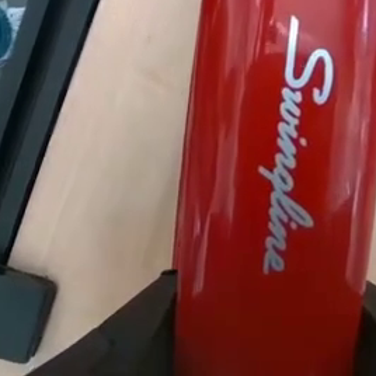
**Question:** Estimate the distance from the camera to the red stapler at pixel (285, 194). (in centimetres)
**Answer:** 6.6 cm

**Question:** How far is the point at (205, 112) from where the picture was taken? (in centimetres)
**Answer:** 7.1 cm

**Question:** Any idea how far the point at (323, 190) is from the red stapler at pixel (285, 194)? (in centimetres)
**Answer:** 0.6 cm

